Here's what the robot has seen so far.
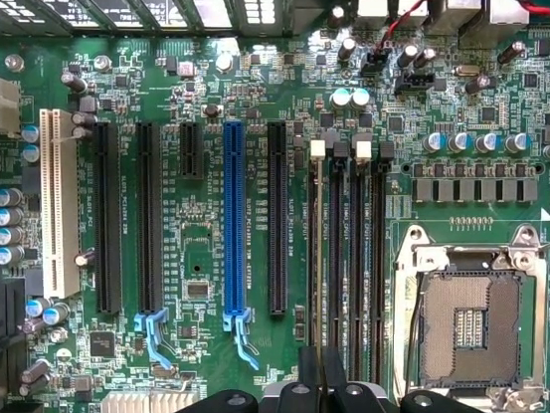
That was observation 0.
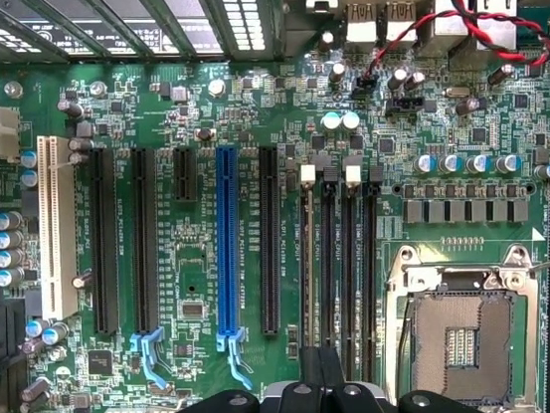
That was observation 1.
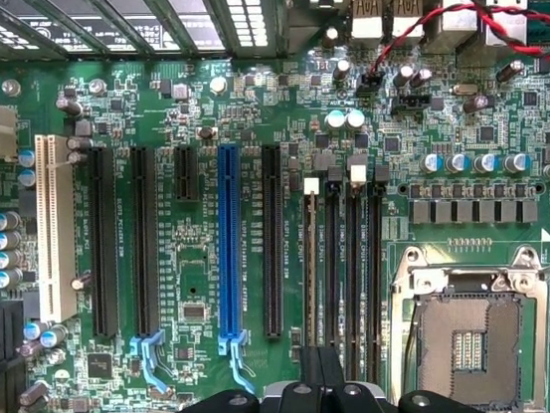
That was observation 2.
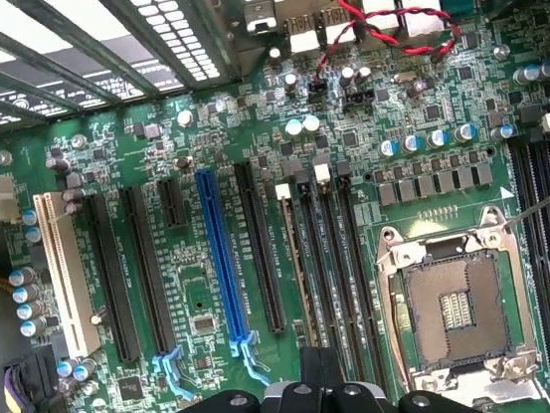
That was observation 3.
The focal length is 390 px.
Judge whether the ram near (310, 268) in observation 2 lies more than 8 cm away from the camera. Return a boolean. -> true
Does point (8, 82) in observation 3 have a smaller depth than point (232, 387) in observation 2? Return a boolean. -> true
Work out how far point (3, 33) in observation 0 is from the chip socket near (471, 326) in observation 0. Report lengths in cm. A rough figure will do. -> 27 cm
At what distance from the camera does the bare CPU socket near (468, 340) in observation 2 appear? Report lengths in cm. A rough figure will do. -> 19 cm
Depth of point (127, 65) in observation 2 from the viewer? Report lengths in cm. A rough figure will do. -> 19 cm
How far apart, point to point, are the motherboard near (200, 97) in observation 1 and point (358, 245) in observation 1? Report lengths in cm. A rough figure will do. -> 11 cm
